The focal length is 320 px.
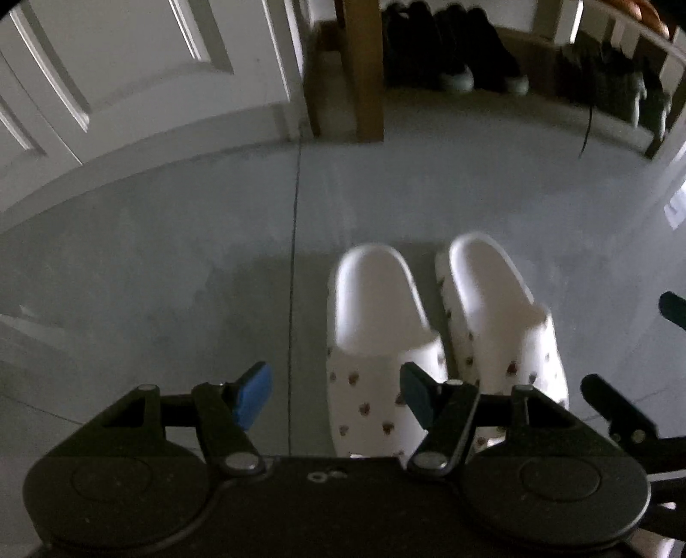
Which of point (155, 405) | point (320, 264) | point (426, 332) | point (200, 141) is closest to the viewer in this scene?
point (155, 405)

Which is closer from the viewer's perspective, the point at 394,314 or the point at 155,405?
the point at 155,405

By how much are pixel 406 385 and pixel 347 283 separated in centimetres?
19.4

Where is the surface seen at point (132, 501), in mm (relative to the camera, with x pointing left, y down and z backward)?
(40, 40, -40)

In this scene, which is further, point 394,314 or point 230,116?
point 230,116

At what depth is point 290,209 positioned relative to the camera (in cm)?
39.4

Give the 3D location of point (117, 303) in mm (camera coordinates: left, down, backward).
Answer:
(321, 19, -365)

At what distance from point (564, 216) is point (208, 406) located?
46.4cm

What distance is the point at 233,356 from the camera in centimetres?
32.5

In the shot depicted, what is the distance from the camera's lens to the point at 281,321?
0.337 m

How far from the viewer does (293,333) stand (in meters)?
0.330

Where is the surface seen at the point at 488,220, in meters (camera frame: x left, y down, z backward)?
(-0.182, -0.088, -0.363)

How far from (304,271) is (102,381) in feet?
1.043

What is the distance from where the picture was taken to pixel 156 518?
37 millimetres

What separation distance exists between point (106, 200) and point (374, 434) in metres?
0.596

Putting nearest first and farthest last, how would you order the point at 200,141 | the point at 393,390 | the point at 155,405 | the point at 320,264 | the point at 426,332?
the point at 155,405
the point at 393,390
the point at 426,332
the point at 320,264
the point at 200,141

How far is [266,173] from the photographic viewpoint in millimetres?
424

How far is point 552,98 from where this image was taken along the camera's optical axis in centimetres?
33.5

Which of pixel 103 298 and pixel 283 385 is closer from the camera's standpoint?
pixel 283 385

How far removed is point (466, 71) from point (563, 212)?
0.234 m

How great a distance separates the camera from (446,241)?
35.6 cm

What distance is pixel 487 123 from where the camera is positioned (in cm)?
43.4

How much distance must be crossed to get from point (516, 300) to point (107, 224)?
61.9cm
